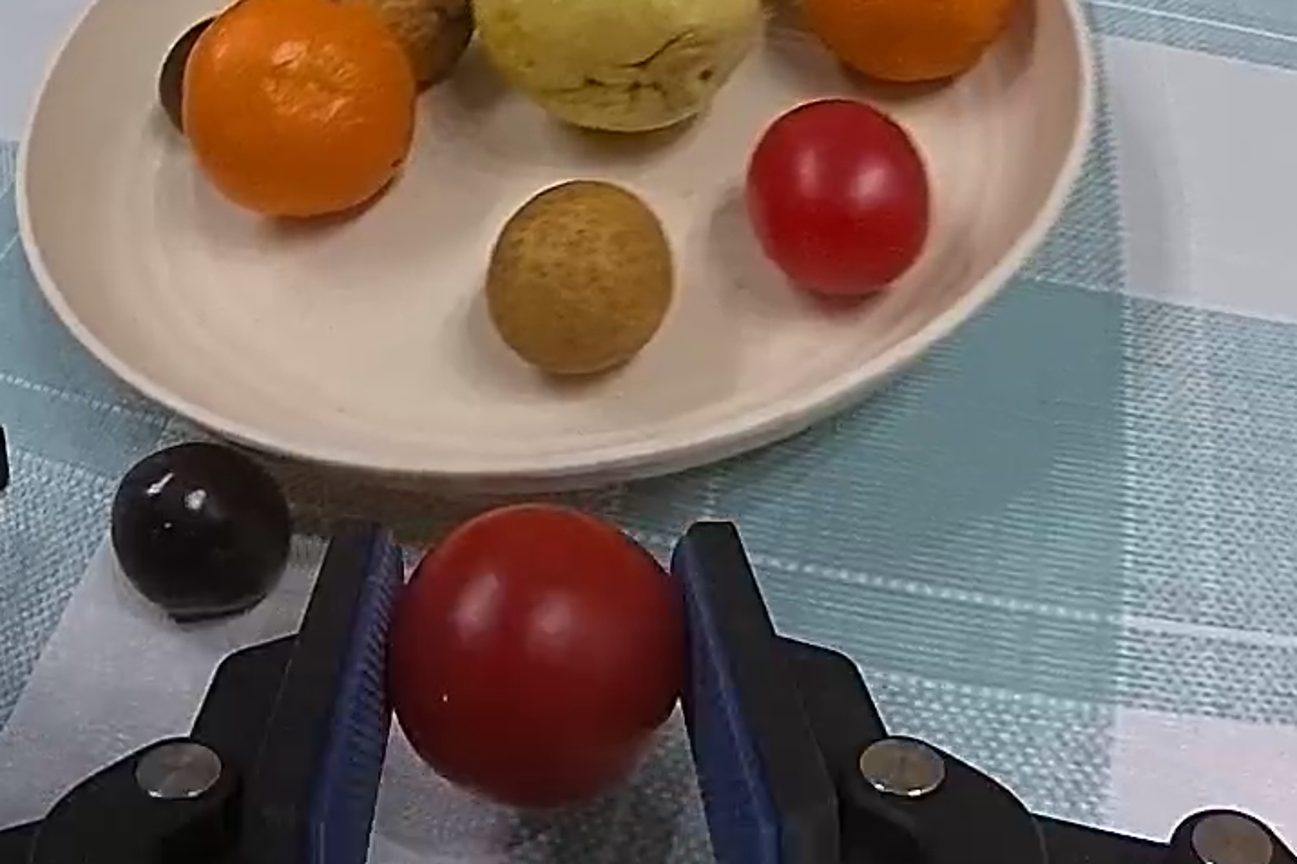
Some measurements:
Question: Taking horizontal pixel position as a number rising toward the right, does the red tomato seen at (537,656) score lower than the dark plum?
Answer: no

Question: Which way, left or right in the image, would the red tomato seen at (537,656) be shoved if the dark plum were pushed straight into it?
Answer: right

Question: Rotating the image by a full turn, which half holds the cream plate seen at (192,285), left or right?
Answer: left

